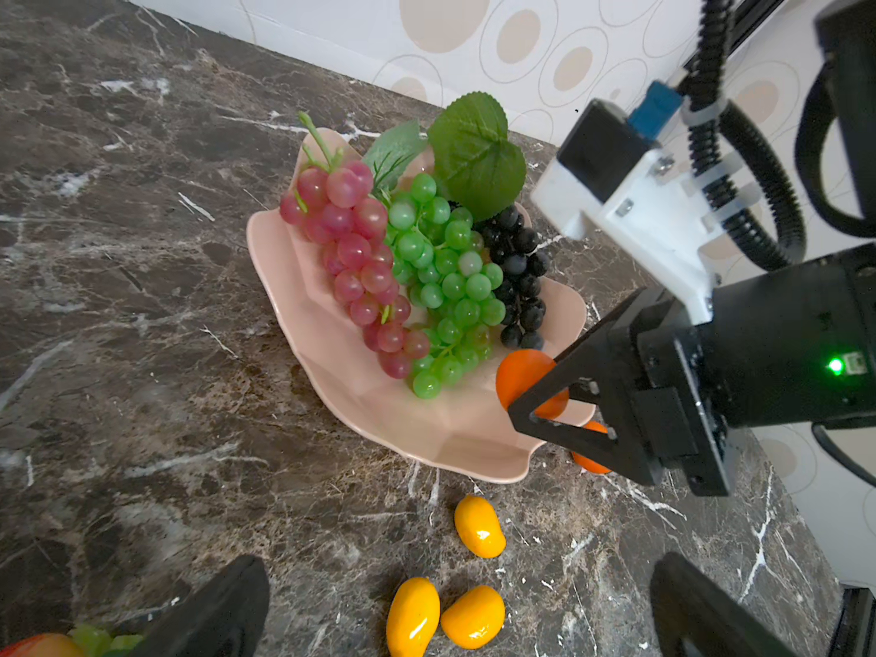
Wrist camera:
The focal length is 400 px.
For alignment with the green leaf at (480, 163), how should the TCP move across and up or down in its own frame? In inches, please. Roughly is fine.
right 1 inch / up 3 inches

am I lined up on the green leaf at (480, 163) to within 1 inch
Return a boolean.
false

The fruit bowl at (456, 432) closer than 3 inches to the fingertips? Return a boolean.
false

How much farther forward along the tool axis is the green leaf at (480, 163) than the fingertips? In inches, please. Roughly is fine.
10 inches

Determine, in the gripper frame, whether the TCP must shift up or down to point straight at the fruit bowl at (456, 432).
down

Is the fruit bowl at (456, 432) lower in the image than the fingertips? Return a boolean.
false

